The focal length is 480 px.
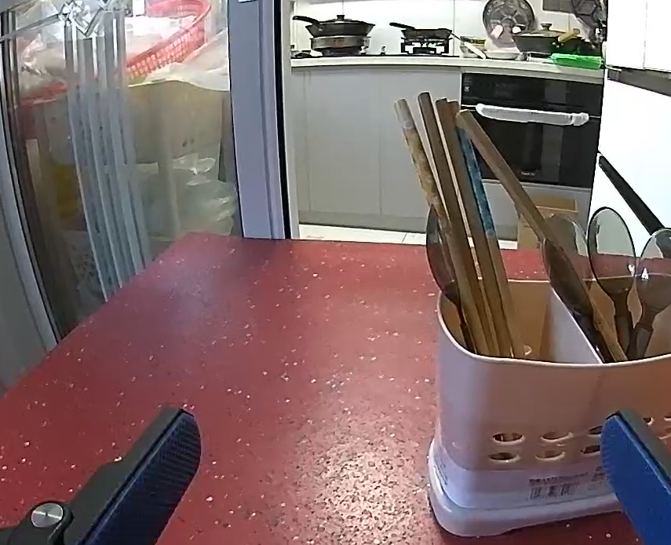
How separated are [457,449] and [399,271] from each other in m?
0.36

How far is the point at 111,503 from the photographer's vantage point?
7.6 cm

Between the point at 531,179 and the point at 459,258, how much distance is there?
1.83 meters

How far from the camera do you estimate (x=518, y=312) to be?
25.6 cm

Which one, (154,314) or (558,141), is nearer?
(154,314)

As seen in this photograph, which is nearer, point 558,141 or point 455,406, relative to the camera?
point 455,406

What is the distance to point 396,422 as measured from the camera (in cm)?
33.8

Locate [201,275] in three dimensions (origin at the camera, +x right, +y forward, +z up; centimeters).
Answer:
(-16.8, 59.0, -0.3)

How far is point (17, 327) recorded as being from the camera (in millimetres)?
1001

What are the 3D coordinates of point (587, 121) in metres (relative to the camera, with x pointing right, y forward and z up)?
(0.978, 1.654, 0.604)

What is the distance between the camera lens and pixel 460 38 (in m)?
2.12

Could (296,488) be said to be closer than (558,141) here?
Yes

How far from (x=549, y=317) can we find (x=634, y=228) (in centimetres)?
84.5

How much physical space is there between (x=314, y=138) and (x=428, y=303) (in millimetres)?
1778

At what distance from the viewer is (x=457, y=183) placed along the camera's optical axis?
0.801 feet

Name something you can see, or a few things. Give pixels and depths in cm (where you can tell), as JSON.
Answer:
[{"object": "red speckled table", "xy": [278, 404], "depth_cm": 36.6}, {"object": "glass sliding door", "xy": [121, 89]}, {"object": "cream two-compartment utensil holder", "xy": [560, 427], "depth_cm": 20.0}]

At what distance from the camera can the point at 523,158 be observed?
6.049ft

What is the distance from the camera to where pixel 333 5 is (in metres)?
2.27
